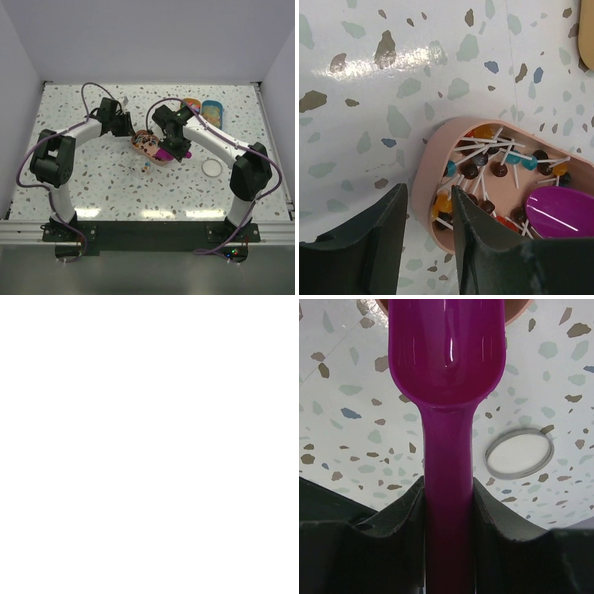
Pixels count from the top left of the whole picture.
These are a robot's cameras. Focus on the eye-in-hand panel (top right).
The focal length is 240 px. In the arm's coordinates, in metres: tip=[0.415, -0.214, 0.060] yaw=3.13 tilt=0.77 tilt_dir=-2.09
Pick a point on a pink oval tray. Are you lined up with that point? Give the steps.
Pink oval tray: pixel (426, 178)
Where the gripper would land if it went straight down: (405, 170)
Error right in the image ≈ 0.006 m
Error up in the image ≈ 0.001 m
Image right, in the arm's axes = (cos(yaw), sin(yaw)) = (cos(3.13), sin(3.13)) = (-1.000, 0.012)
Image up, in the arm's axes = (-sin(yaw), cos(yaw)) = (-0.012, -1.000)
Move = error right * image right + error up * image up = 0.006 * (-1.000, 0.012) + 0.001 * (-0.012, -1.000) = (-0.006, -0.001) m
New position = tip + move = (0.415, -0.214) + (-0.006, -0.001) = (0.409, -0.215) m
Distance to move = sqrt((-0.006)^2 + (-0.001)^2) = 0.006 m
Lined up (within 0.02 m)? 0.006 < 0.02, so yes
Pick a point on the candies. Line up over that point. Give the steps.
Candies: pixel (500, 171)
Where the gripper would land if it went straight down: (405, 170)
Error right in the image ≈ 0.082 m
Error up in the image ≈ -0.006 m
Image right, in the arm's axes = (cos(yaw), sin(yaw)) = (cos(3.13), sin(3.13)) = (-1.000, 0.012)
Image up, in the arm's axes = (-sin(yaw), cos(yaw)) = (-0.012, -1.000)
Move = error right * image right + error up * image up = 0.082 * (-1.000, 0.012) + (-0.006) * (-0.012, -1.000) = (-0.082, 0.007) m
New position = tip + move = (0.415, -0.214) + (-0.082, 0.007) = (0.333, -0.207) m
Distance to move = sqrt((-0.082)^2 + 0.007^2) = 0.082 m
Already lined up (within 0.02 m)? 0.082 >= 0.02, so no
